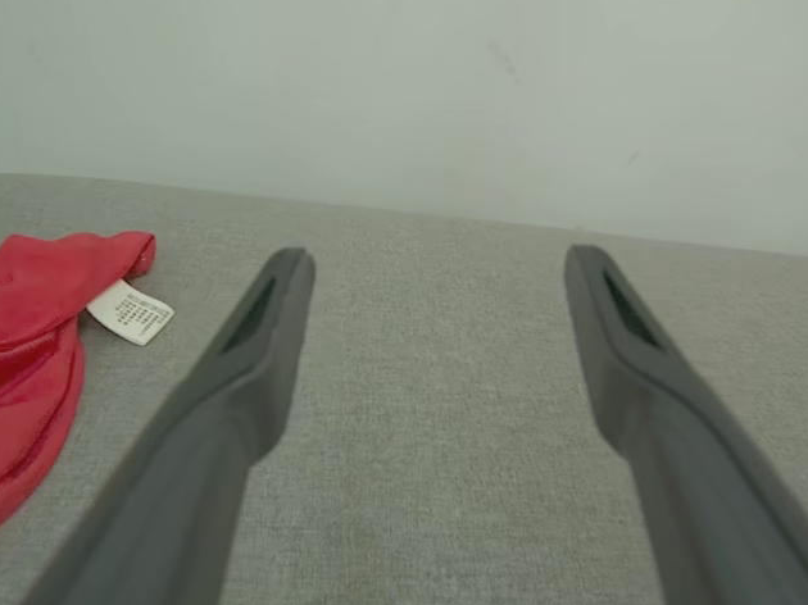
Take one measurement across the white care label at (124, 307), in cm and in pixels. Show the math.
Real size ≈ 3.0 cm
Edges: (103, 293), (159, 331)
Size in pixels = √((159 − 103)² + (331 − 293)²) = 68 px
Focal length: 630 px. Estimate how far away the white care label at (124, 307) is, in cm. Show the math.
Depth = focal length × real size ÷ size in pixels = 630 × 3.0 ÷ 68 = 27.8 cm
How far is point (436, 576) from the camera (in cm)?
19.8
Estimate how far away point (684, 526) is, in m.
0.064
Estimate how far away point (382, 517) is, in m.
0.213
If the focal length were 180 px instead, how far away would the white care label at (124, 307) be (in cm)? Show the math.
Depth = focal length × real size ÷ size in pixels = 180 × 3.0 ÷ 68 = 7.9 cm
